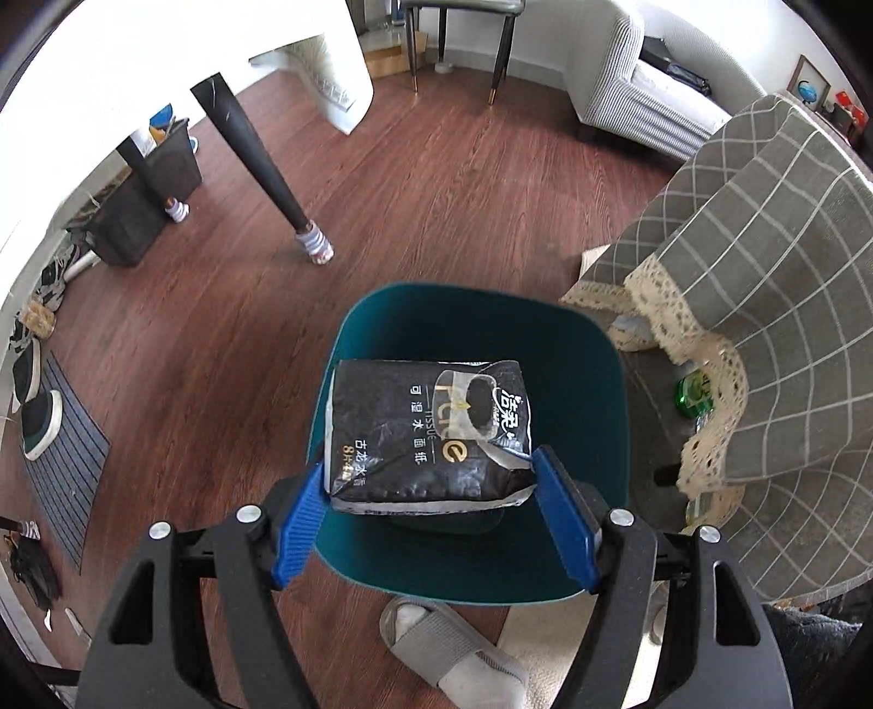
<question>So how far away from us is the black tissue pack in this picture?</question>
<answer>110mm, roughly.</answer>
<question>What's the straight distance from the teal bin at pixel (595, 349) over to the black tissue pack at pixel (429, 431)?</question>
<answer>Close to 205mm.</answer>
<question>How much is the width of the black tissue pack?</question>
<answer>Around 70mm across.</answer>
